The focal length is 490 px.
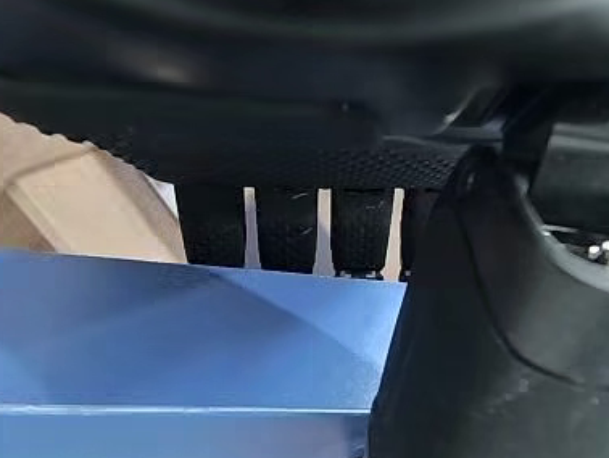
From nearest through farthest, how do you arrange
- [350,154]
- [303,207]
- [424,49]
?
[424,49]
[350,154]
[303,207]

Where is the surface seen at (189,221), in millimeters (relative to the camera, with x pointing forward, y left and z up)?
(140, 32, 2)

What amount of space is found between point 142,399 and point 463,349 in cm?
6.0

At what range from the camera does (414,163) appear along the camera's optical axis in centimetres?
9.2

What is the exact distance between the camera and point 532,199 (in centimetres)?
5.9

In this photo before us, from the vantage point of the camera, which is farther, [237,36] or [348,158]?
[348,158]

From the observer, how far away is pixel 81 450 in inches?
3.73

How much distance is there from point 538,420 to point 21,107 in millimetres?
79

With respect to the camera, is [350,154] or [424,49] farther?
[350,154]

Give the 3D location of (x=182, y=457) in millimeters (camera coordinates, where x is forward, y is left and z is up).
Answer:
(100, 25, -48)

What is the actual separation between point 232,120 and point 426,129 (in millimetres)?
25

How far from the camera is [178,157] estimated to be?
0.277 feet

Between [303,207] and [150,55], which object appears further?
[303,207]

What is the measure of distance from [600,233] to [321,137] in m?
0.038

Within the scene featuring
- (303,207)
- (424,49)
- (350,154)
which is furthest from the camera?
(303,207)

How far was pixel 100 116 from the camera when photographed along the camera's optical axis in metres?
0.067

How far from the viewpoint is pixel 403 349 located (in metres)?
0.074

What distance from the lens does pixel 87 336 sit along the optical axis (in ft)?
0.313

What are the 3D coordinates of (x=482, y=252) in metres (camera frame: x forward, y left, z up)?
(0.061, -0.022, -0.003)

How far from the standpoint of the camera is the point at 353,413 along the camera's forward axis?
3.80 inches

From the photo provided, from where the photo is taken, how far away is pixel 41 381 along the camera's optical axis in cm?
8.8

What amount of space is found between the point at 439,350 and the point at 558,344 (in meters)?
0.016

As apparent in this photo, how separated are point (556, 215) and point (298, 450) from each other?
0.073 m
